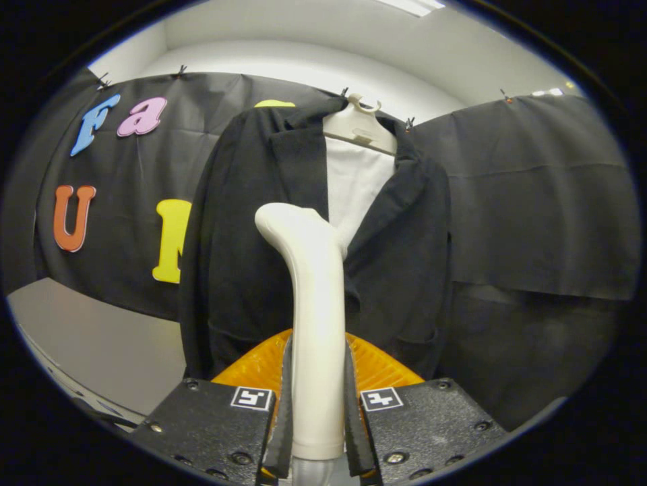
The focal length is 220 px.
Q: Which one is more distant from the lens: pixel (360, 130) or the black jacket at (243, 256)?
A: Pixel (360, 130).
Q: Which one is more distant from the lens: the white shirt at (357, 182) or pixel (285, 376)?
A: The white shirt at (357, 182).
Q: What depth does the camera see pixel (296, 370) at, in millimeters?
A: 90 mm.
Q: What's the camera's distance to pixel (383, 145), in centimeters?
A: 31.4 cm.
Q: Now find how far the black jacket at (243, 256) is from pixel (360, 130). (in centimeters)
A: 28.1 cm.
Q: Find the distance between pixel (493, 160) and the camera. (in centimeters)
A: 47.1 cm.
